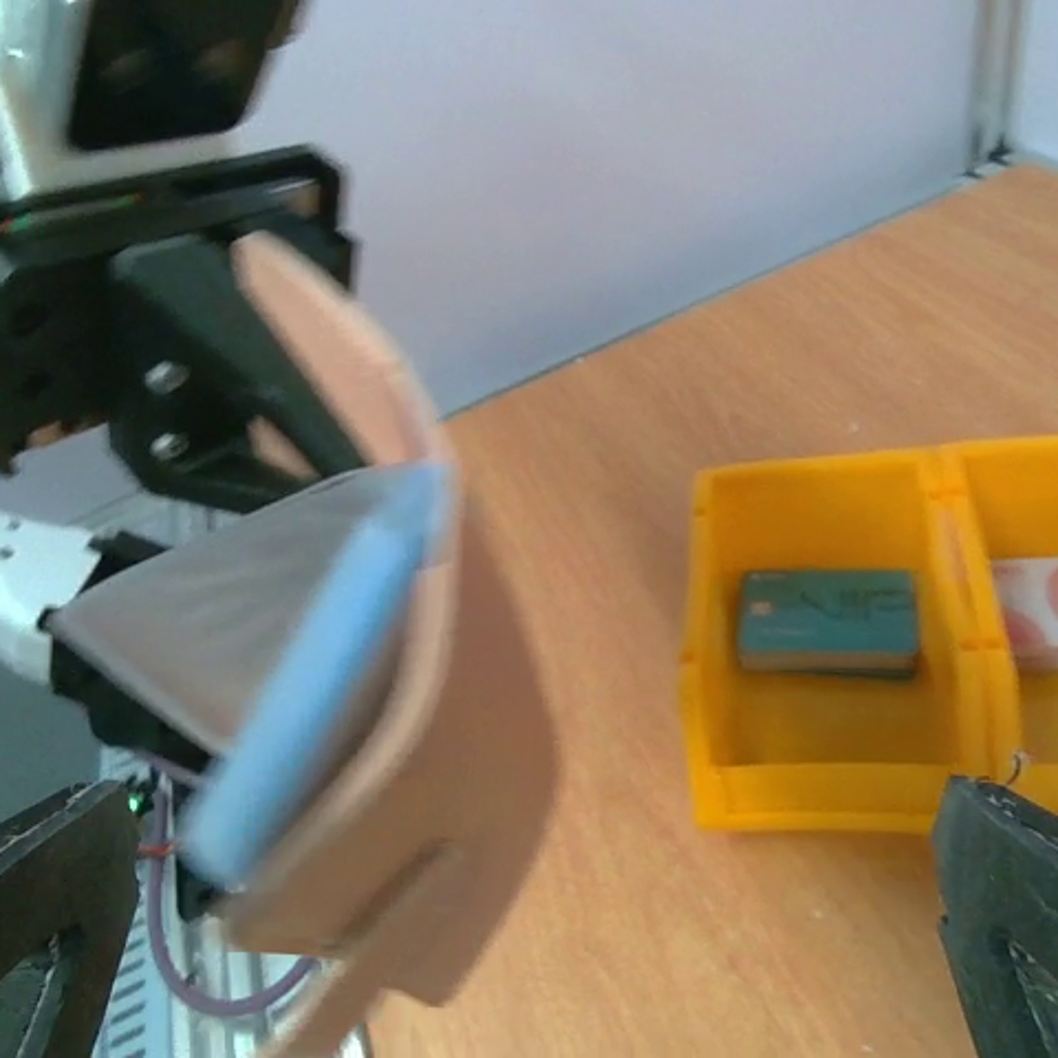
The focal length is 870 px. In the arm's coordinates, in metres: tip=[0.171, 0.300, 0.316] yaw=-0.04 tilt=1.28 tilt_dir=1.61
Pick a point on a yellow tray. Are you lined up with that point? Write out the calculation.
Yellow tray: pixel (869, 781)
Spot straight below the gripper: below the image
Error right in the image ≈ 0.079 m
Error up in the image ≈ 0.142 m
Image right, in the arm's axes = (cos(yaw), sin(yaw)) = (cos(-0.04), sin(-0.04)) = (0.999, -0.040)
Image up, in the arm's axes = (-sin(yaw), cos(yaw)) = (0.040, 0.999)
Move = error right × image right + error up × image up = 0.079 × (0.999, -0.040) + 0.142 × (0.040, 0.999) = (0.085, 0.139) m
Target = tip + move = (0.171, 0.300) + (0.085, 0.139) = (0.256, 0.439) m
Length of the move = √(0.085² + 0.139²) = 0.163 m
Lined up (within 0.02 m)? 0.163 ≥ 0.02, so no
